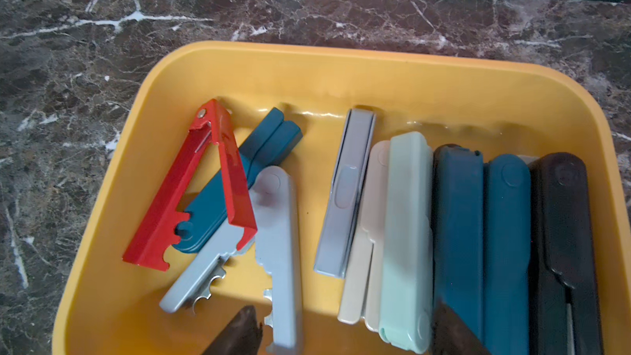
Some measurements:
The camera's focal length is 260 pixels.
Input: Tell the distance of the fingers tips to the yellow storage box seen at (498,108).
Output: ~8.5 inches
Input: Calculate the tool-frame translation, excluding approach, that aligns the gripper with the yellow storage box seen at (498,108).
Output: right 5.3 inches / up 1.1 inches
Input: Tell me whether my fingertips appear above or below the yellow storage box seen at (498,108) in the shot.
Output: below
